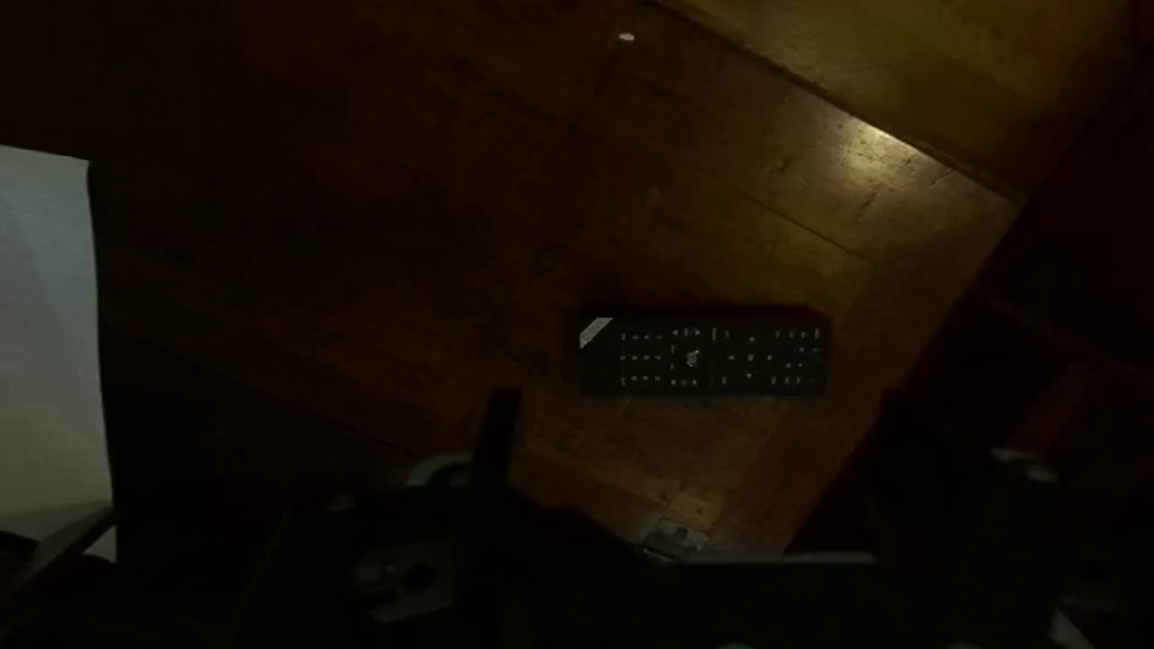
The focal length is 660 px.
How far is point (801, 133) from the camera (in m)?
0.40
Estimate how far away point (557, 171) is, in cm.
40.8
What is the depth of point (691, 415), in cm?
46.3
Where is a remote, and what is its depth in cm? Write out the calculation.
Location: (651, 354)
Edges: (580, 352), (828, 352)
Apparent size = 828 - 580 = 248 px
Actual size ~ 15.7 cm
Depth = focal length * actual size / apparent size = 660 * 15.7 / 248 = 41.8 cm
